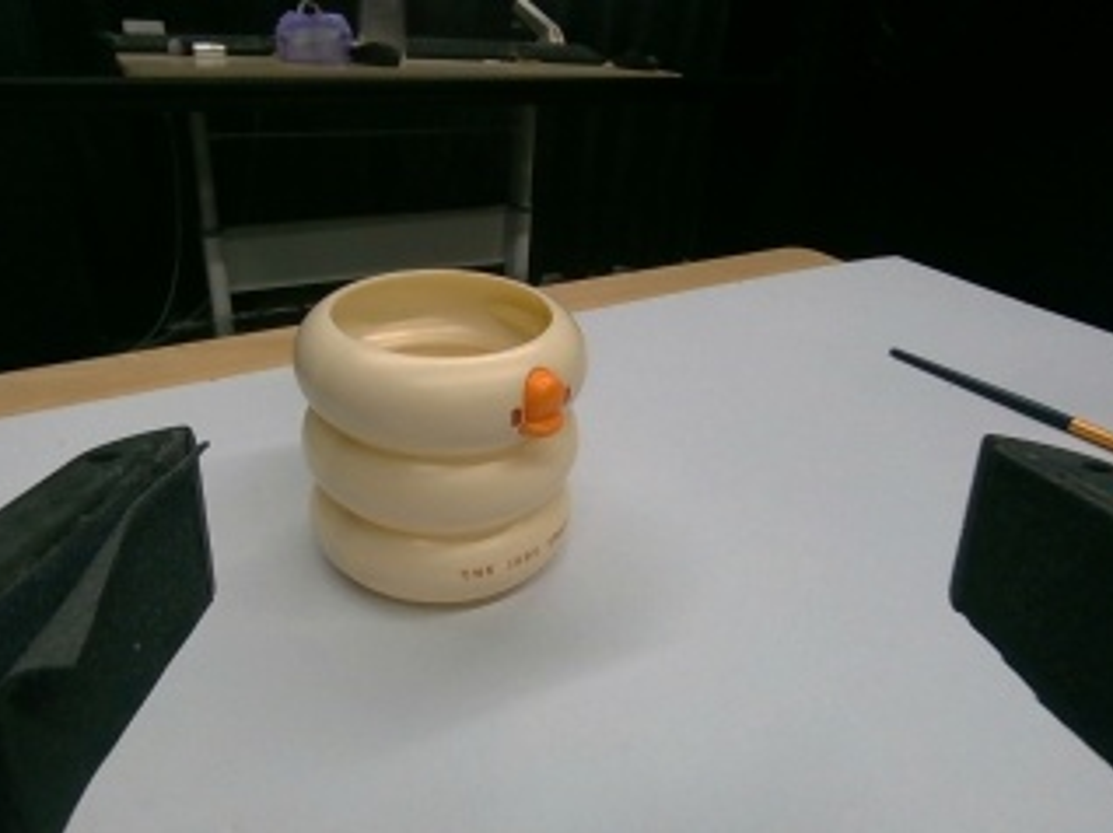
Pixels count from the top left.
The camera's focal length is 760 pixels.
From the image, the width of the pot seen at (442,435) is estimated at 10 centimeters.
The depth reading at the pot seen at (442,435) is 24 centimeters.
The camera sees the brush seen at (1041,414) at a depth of 42 centimeters.
